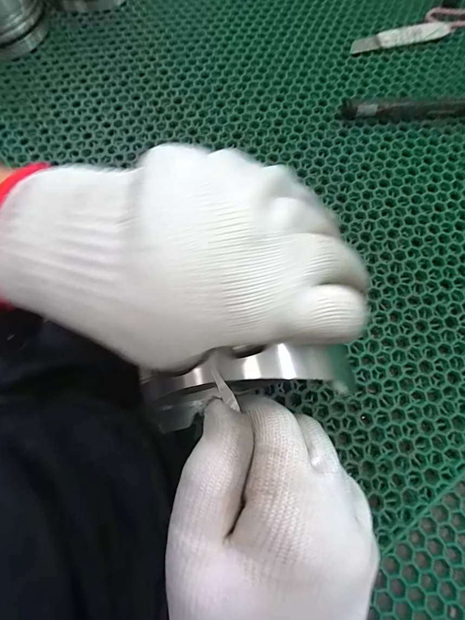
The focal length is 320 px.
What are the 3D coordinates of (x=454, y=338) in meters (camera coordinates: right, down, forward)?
(0.172, 0.022, 0.244)

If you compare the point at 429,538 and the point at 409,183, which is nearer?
the point at 429,538

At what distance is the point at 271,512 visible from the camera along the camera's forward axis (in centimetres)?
10.5

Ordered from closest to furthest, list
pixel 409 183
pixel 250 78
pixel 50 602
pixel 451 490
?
pixel 50 602
pixel 451 490
pixel 409 183
pixel 250 78

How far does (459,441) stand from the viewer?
8.78 inches

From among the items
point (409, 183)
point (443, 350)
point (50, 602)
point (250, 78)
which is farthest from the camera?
point (250, 78)

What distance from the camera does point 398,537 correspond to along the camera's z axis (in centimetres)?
20.6

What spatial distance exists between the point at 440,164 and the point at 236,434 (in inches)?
12.44

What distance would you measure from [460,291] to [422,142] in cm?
15.0

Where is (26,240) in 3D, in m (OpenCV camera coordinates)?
(-0.074, -0.025, 0.114)

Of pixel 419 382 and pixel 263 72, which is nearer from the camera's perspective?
pixel 419 382

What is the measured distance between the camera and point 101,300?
0.108 metres

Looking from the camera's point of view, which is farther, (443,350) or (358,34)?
(358,34)

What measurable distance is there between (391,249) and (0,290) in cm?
27.0

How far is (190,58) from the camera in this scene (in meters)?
0.335

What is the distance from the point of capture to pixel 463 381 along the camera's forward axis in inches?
9.21

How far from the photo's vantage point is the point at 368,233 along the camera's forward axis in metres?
0.271

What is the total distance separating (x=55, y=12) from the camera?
34.9 centimetres

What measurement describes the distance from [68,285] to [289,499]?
4.10 inches

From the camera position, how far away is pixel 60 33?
34.6 cm

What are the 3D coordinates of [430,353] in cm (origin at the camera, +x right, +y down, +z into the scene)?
(15.1, 3.3, 24.1)

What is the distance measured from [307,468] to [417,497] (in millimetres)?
156
